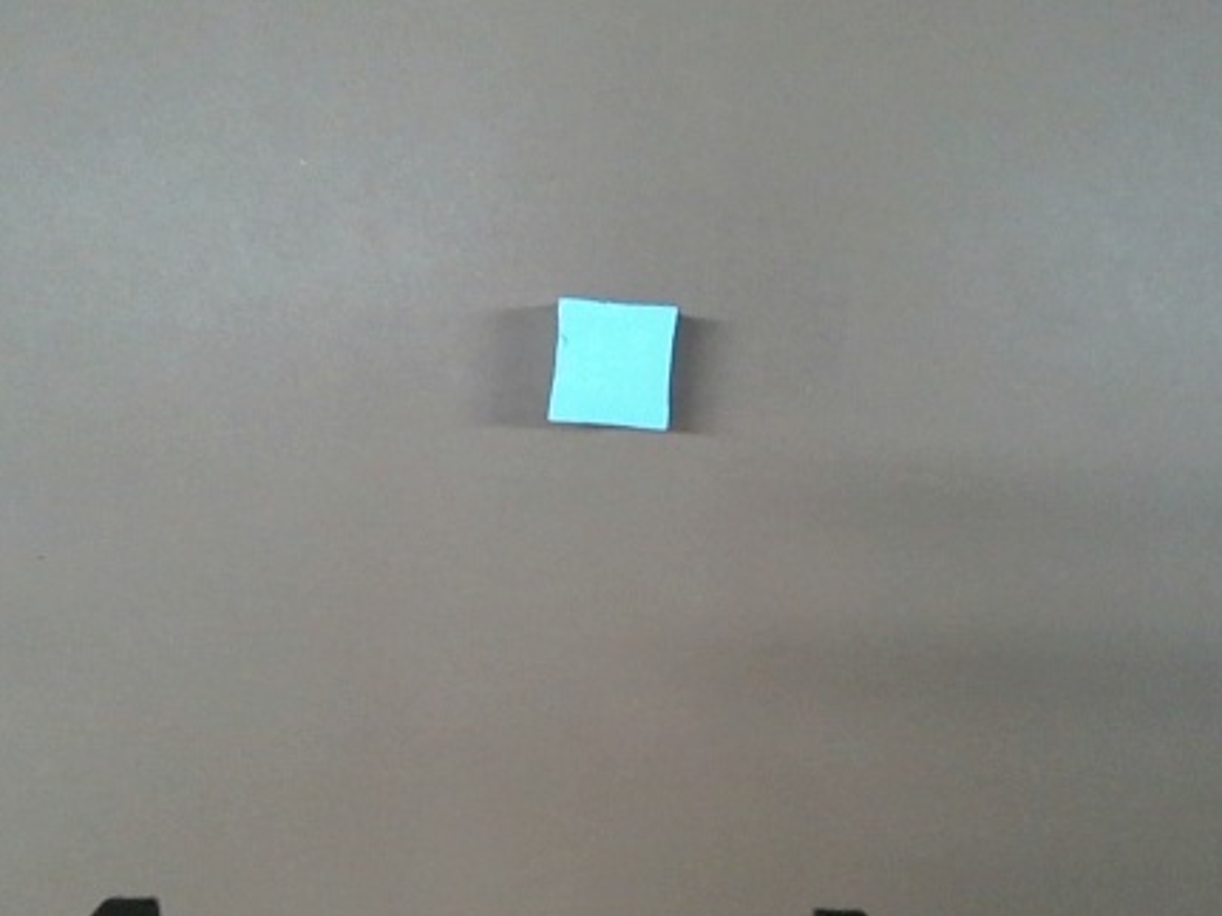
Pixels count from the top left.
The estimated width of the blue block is 57 mm.
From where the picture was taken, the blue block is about 537 mm away.
